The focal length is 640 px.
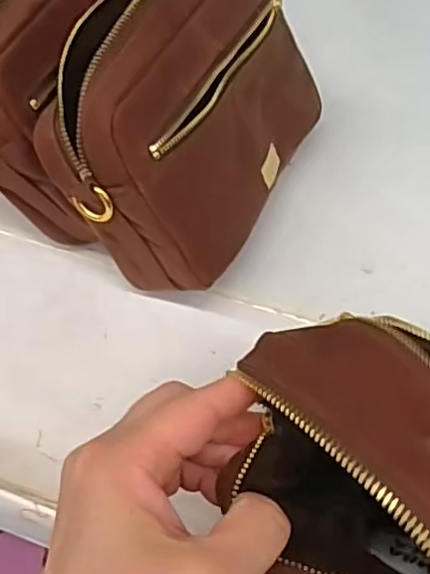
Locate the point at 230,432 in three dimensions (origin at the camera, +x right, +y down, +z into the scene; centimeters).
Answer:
(0.6, 6.1, 26.0)

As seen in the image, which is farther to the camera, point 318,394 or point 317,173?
point 317,173

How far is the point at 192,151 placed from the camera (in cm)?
34.3

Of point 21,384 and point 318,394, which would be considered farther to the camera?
point 21,384

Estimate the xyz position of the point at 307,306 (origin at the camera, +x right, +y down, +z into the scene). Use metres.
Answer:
(0.057, 0.013, 0.396)

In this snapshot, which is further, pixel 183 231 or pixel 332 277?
pixel 332 277

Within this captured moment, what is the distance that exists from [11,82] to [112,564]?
0.853ft

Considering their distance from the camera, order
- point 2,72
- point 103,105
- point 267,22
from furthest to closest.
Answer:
point 267,22, point 2,72, point 103,105

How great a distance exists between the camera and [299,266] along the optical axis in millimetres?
415

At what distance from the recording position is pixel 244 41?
1.219 feet

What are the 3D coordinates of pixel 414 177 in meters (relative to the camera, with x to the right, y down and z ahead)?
(0.139, -0.075, 0.458)

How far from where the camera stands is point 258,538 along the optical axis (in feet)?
0.664

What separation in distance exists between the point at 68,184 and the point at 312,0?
317mm

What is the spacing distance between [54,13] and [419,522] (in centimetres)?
32.5

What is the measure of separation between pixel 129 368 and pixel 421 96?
0.307 metres

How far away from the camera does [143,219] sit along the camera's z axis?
34.1cm

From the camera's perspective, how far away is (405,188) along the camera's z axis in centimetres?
45.2

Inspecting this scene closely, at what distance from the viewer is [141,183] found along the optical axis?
1.075 feet

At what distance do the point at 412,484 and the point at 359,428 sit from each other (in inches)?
0.97

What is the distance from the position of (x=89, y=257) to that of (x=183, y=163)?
0.114 meters

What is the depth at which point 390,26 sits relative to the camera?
0.537 meters

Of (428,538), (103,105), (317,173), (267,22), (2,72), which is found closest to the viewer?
(428,538)

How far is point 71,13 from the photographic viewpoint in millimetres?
377
